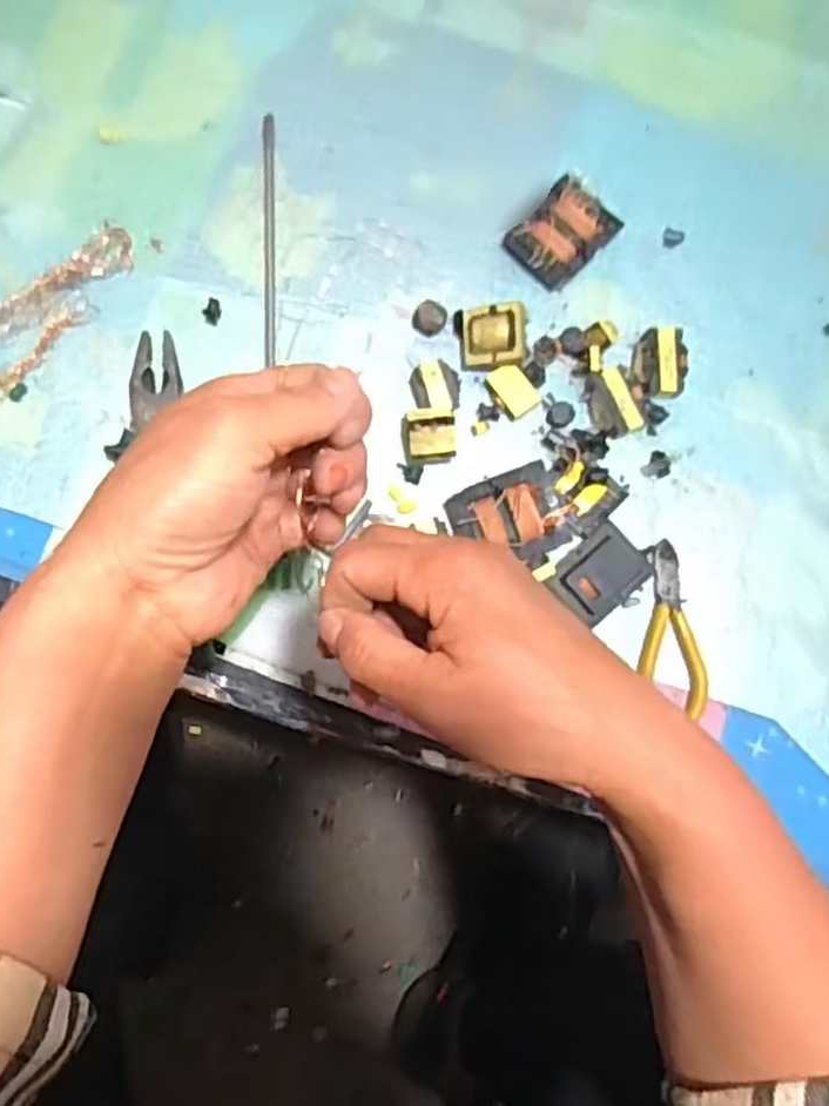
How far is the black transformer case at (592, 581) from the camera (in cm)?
47.5
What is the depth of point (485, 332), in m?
0.482
